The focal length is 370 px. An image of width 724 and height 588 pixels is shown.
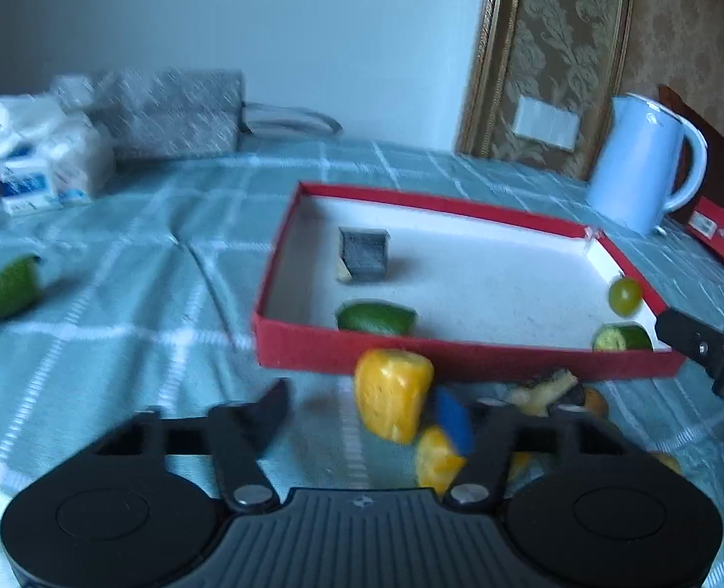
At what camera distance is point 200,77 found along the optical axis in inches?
15.11

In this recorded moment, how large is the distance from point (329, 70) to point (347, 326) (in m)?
0.63

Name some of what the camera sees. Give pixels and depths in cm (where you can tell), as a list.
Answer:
- tissue pack (39, 160)
- loose cucumber (2, 291)
- blue kettle (643, 166): 45.8 cm
- dark eggplant chunk (362, 254): 23.5 cm
- green round fruit (625, 295): 26.0 cm
- red tray (465, 358): 17.7 cm

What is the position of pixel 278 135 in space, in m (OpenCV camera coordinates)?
(-0.143, -0.272, 0.583)

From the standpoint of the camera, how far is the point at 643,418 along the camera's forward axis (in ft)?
0.60

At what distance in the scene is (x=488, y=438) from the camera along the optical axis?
0.08 m

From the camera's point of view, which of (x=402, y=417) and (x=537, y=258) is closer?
(x=402, y=417)

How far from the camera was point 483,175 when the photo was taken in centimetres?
54.8

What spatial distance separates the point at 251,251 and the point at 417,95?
58.1cm

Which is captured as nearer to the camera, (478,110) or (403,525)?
(403,525)

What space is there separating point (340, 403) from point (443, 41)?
732 mm

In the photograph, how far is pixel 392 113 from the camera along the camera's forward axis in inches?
27.24

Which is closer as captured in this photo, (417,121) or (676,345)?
(676,345)

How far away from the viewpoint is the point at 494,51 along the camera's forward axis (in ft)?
1.91

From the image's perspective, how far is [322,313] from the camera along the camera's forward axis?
0.742ft

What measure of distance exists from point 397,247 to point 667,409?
253mm

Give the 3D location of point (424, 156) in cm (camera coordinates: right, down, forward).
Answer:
(10.2, -22.5, 57.2)

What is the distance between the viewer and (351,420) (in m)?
0.17
